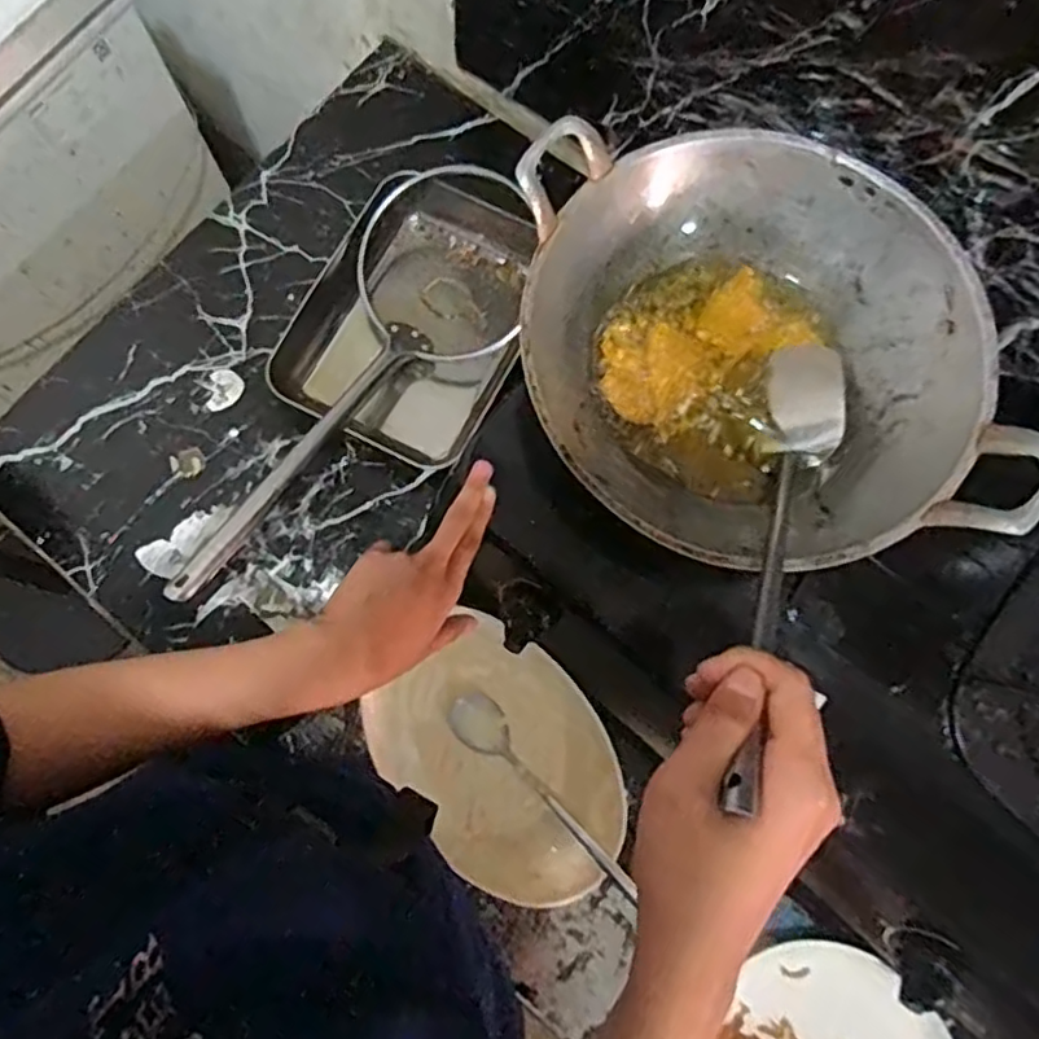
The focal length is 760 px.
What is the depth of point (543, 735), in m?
0.59
